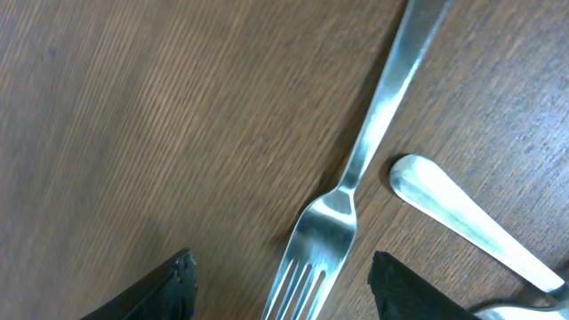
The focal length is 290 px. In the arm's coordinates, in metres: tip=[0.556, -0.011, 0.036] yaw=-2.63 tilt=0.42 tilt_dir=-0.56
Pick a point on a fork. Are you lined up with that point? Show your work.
Fork: pixel (321, 243)
Going straight down, the gripper lands at: (299, 229)
Offset right in the picture ≈ 0.010 m
Offset up in the picture ≈ -0.006 m
Picture right, in the arm's axes = (cos(yaw), sin(yaw)) = (cos(-2.63), sin(-2.63)) = (-0.872, -0.490)
Picture up, in the arm's axes = (-sin(yaw), cos(yaw)) = (0.490, -0.872)
Move = offset right × picture right + offset up × picture up = 0.010 × (-0.872, -0.490) + (-0.006) × (0.490, -0.872) = (-0.012, 0.000) m
Target = tip + move = (0.556, -0.011) + (-0.012, 0.000) = (0.544, -0.011) m
Length of the move = √((-0.012)² + 0.000²) = 0.012 m
Lined up (within 0.02 m)? 0.012 < 0.02, so yes
